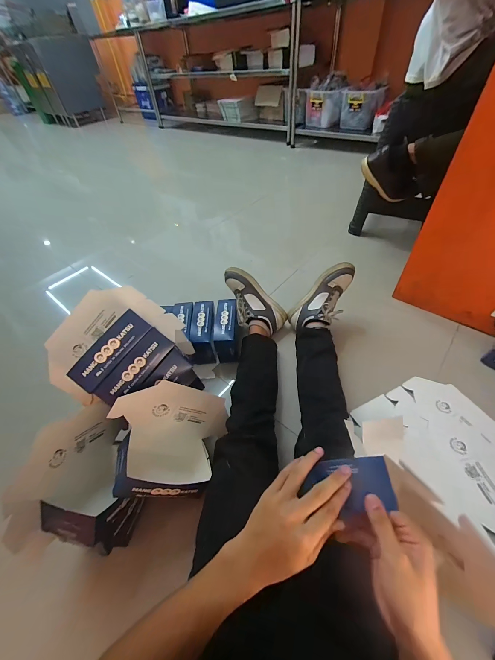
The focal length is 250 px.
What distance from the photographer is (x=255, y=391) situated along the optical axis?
641 mm

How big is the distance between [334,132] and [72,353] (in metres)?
2.700

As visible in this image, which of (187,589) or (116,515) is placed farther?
(116,515)

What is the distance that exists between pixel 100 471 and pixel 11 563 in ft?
0.606

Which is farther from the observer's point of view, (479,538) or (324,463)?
(479,538)

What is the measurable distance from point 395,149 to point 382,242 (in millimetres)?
380

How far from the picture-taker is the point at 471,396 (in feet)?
2.462

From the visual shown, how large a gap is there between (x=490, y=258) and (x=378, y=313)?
0.380m

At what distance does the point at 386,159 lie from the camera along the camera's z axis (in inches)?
38.06

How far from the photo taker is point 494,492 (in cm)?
53.8

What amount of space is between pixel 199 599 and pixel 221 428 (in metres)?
0.349

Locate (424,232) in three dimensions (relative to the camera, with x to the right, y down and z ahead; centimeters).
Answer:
(54.6, -30.0, 78.5)

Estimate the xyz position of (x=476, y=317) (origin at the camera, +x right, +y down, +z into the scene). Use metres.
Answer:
(0.736, -0.039, 0.821)

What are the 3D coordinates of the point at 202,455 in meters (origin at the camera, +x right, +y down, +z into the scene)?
(-0.108, 0.304, 0.619)

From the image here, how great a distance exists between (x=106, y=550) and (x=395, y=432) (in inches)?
26.01

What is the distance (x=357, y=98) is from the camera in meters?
2.006

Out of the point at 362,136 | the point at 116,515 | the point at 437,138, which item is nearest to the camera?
the point at 116,515

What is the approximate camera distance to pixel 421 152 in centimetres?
92.0

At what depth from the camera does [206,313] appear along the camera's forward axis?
2.680ft

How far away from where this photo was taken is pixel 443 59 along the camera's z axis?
0.771 m

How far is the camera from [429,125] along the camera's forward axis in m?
0.869

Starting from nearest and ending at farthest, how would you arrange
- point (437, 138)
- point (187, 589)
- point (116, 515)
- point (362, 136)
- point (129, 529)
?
1. point (187, 589)
2. point (116, 515)
3. point (129, 529)
4. point (437, 138)
5. point (362, 136)
